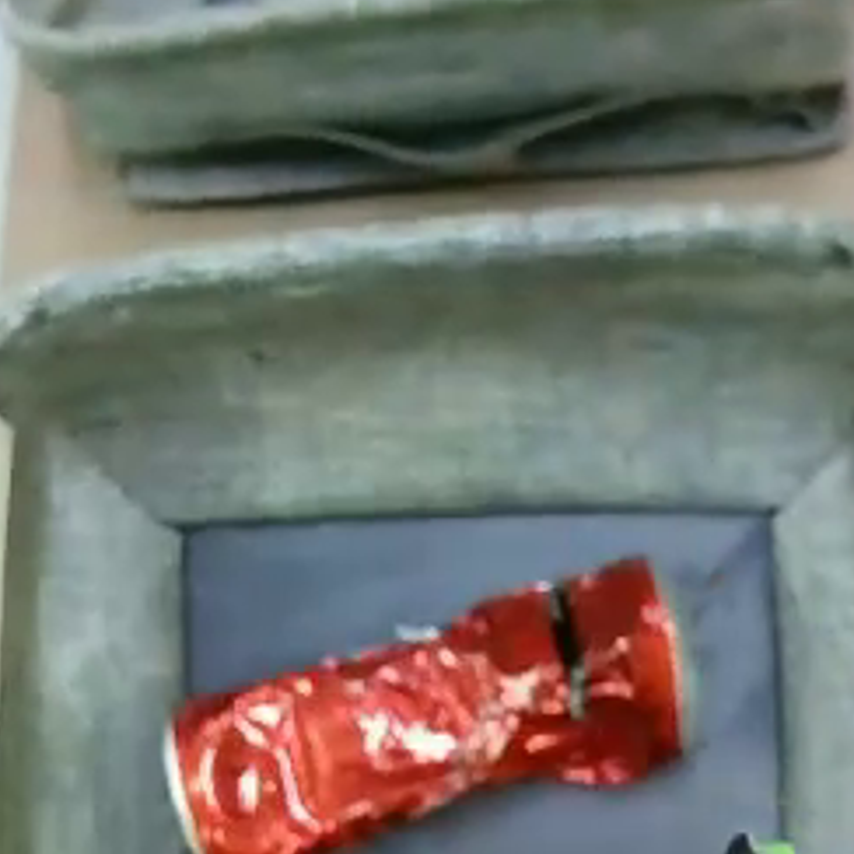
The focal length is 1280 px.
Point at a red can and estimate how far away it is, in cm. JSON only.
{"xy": [421, 722], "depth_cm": 29.5}
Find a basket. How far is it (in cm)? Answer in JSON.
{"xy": [421, 344], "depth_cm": 30.9}
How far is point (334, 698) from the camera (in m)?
0.299
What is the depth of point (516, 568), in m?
0.334
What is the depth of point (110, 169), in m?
0.381
